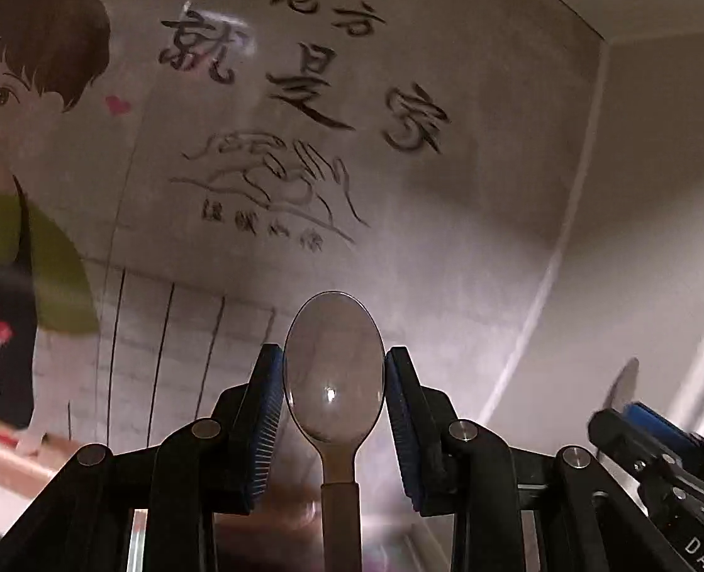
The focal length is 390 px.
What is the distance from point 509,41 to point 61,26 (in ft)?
1.253

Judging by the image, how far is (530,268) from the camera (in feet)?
1.200

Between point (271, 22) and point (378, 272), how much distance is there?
21.3 cm

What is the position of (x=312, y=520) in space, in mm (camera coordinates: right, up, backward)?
(-42, -273, -388)

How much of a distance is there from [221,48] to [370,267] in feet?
0.674

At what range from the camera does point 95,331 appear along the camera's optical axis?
26.3 cm

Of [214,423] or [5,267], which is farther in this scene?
[5,267]

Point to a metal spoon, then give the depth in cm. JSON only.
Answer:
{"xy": [335, 370], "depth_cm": 11.9}

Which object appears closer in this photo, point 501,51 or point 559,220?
point 501,51

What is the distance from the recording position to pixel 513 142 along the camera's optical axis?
0.316 meters

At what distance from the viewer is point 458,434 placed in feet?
0.262

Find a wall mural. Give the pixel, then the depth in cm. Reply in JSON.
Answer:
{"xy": [17, 182], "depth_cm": 20.6}

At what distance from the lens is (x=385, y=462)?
0.395 m

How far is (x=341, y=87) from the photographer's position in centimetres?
25.9

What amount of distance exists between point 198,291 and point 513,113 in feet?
1.024

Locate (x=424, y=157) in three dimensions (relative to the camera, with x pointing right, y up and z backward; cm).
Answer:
(5.9, 10.2, -29.6)

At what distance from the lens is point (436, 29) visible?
0.263m

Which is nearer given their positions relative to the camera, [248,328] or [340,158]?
[340,158]

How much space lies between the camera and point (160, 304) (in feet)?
0.896
